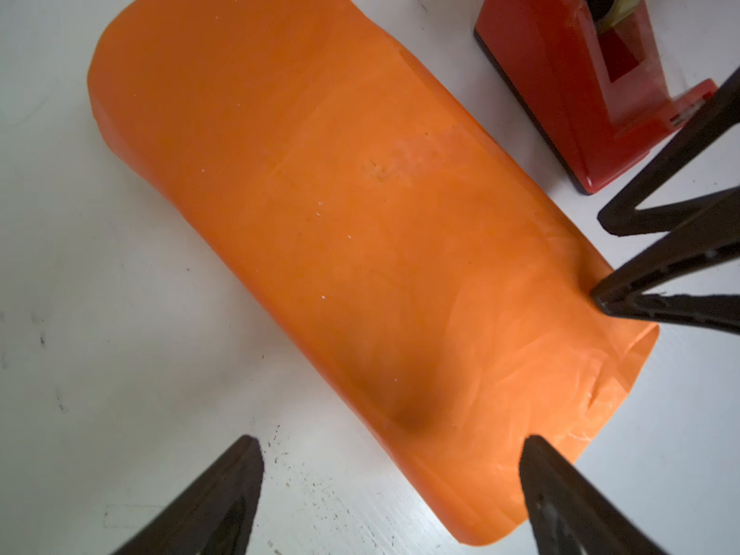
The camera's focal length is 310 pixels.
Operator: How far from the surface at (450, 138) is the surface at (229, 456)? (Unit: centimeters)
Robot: I'd say 14.5cm.
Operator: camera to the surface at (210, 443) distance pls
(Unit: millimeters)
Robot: I'd say 206mm.
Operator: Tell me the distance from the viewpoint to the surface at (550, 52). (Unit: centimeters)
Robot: I'd say 19.3cm.
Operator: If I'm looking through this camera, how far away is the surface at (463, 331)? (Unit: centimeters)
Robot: Looks like 13.7cm.
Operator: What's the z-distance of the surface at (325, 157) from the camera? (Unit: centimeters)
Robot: About 14.6cm.
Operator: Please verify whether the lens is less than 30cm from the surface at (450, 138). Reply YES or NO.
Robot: YES
